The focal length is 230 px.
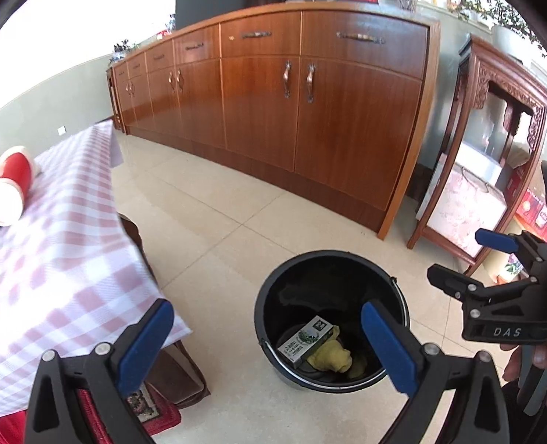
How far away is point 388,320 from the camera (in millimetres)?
81

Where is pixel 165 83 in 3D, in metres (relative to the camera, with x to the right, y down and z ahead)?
(-0.622, -0.831, 1.029)

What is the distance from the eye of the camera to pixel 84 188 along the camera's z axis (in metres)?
0.16

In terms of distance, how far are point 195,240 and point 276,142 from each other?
0.48 meters

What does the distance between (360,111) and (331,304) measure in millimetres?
543

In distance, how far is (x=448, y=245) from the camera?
2.006ft

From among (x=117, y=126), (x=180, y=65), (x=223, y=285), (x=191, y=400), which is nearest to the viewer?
(x=191, y=400)

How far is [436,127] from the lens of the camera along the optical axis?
73.5 cm

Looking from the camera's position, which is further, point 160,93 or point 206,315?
point 160,93

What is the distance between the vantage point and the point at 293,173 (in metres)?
0.88

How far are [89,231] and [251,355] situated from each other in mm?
454

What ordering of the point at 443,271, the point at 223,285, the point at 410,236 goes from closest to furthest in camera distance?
the point at 443,271
the point at 223,285
the point at 410,236

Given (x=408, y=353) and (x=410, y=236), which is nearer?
(x=408, y=353)

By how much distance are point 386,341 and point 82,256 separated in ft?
0.55

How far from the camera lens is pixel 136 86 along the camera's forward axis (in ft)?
4.01

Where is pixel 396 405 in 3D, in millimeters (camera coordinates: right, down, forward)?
(301, 424, 336)

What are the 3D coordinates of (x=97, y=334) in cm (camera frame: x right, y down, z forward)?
(-11.5, 7.2, 9.9)

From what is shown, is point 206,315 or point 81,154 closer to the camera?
point 81,154

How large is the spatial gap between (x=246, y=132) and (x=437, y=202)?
0.79 metres

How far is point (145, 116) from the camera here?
136.7 centimetres

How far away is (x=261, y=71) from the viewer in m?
0.69

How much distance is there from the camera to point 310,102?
2.165ft

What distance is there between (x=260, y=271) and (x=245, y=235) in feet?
0.52
